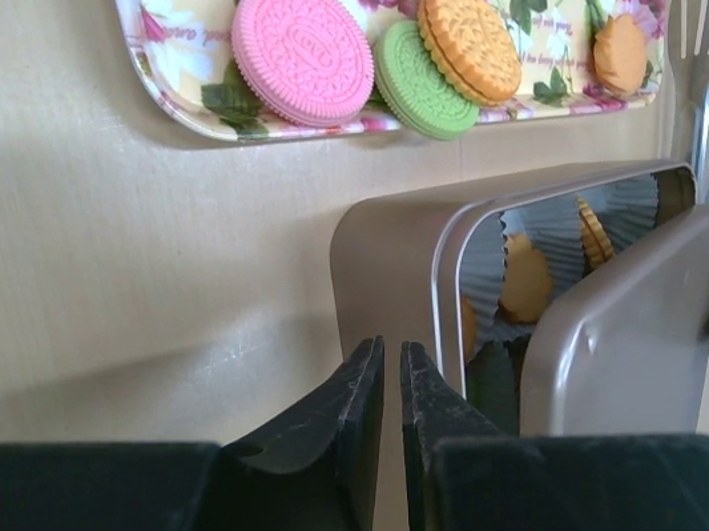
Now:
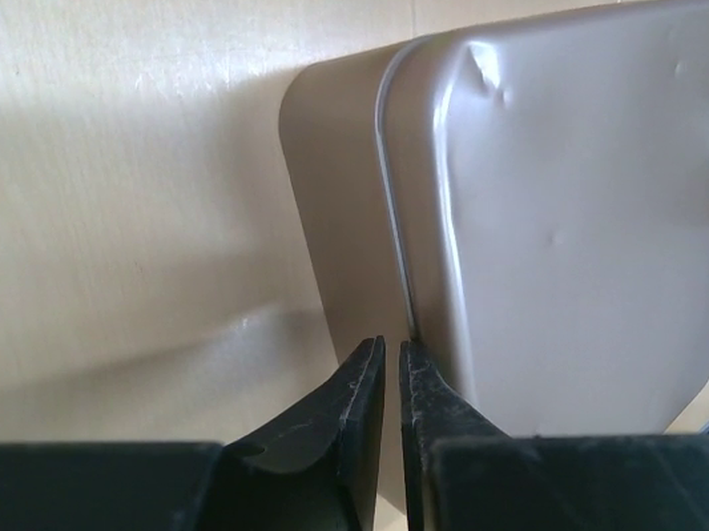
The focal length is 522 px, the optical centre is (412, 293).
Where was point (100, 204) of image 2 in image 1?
[224, 349]
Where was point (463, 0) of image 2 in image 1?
[496, 146]
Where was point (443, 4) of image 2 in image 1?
[481, 152]
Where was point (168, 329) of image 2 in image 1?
hidden
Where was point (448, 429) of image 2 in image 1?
on the gripper
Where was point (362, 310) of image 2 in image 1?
hidden
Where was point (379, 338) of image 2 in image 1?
on the gripper
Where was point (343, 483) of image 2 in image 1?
on the gripper
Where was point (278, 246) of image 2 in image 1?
hidden
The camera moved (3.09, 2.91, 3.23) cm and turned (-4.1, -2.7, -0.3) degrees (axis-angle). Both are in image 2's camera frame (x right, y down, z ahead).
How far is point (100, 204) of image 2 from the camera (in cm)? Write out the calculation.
In image 1: (224, 349)
Lens distortion: small
With the camera's turn undone = (224, 349) rotated by (4.1, 2.7, 0.3) degrees = (252, 310)
Disparity in x = 252 − 100 = 152 px
Pixels from centre = 252 − 412 = -160 px
Depth = (focal length × move right − pixels from centre × move ahead) ÷ disparity = (522 × 3.09 − (-160) × 3.23) ÷ 152 = (1612.98 − (-516.8)) ÷ 152 = 2129.78 ÷ 152 = 14.0 cm
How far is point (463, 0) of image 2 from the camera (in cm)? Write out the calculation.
In image 1: (496, 146)
Lens distortion: small
With the camera's turn undone = (496, 146) rotated by (4.1, 2.7, 0.3) degrees = (525, 104)
Disparity in y = 104 − 0 = 104 px
Pixels from centre = 104 − 293 = -189 px
Depth = (focal length × move down − pixels from centre × move ahead) ÷ disparity = (522 × 2.91 − (-189) × 3.23) ÷ 104 = (1519.02 − (-610.47)) ÷ 104 = 2129.49 ÷ 104 = 20.5 cm
